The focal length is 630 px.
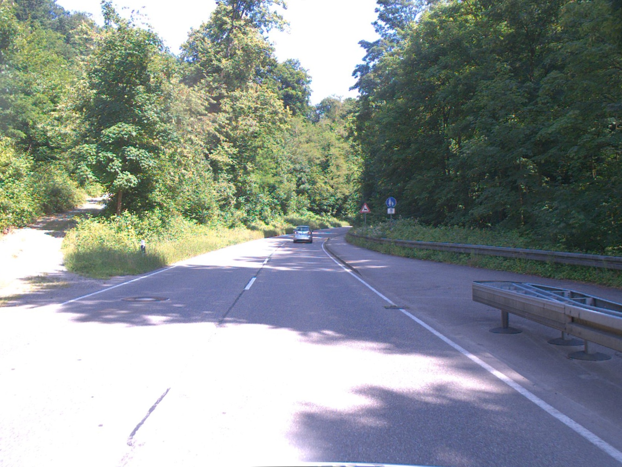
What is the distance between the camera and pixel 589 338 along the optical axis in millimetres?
6559

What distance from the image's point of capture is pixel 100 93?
30500 millimetres

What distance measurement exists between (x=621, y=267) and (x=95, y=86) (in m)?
24.3

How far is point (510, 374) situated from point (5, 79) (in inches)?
1191

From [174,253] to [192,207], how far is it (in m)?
27.9

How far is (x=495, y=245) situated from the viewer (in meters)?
22.9

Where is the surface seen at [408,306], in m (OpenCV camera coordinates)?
(2.07, 1.47, 13.44)

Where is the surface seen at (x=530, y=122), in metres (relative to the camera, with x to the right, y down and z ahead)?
(9.03, -4.38, 26.02)

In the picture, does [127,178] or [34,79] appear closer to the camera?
[127,178]

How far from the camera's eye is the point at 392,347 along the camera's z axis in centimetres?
846

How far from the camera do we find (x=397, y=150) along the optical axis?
51.8 meters

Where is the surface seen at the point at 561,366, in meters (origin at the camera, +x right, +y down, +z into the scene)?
(2.91, 1.47, 7.38)

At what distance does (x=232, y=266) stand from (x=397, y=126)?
22310 mm

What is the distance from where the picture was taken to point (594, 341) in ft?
21.3

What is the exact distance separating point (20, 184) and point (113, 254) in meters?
13.2

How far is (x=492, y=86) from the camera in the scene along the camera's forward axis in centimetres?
2540

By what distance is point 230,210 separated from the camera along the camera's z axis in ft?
227

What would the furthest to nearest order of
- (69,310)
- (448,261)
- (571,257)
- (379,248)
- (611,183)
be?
(379,248)
(448,261)
(611,183)
(571,257)
(69,310)

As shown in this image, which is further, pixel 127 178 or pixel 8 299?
pixel 127 178

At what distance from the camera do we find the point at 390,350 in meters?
8.36

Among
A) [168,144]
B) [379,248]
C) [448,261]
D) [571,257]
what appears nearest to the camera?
[571,257]

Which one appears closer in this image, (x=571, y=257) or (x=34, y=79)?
(x=571, y=257)

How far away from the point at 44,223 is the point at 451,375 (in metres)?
31.3
